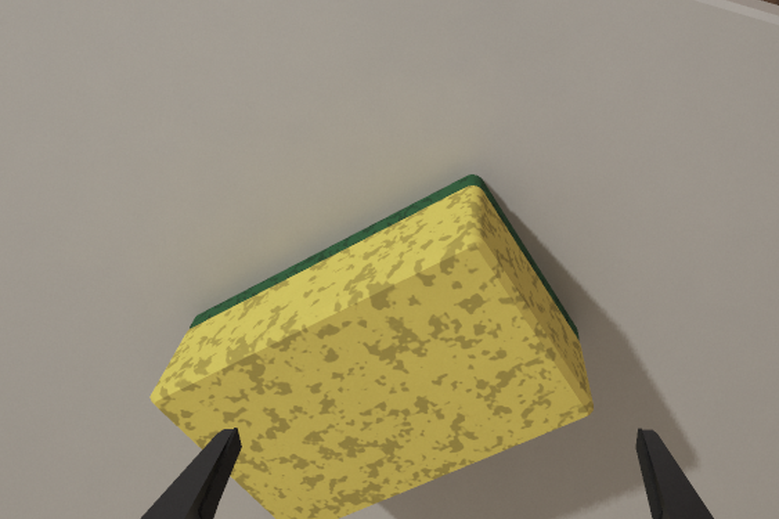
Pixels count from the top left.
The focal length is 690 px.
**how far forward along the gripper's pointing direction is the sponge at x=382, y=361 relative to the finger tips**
5.7 cm

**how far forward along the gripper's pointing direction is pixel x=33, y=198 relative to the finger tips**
9.1 cm

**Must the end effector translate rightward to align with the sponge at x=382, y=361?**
no

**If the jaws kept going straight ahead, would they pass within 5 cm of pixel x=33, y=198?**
no

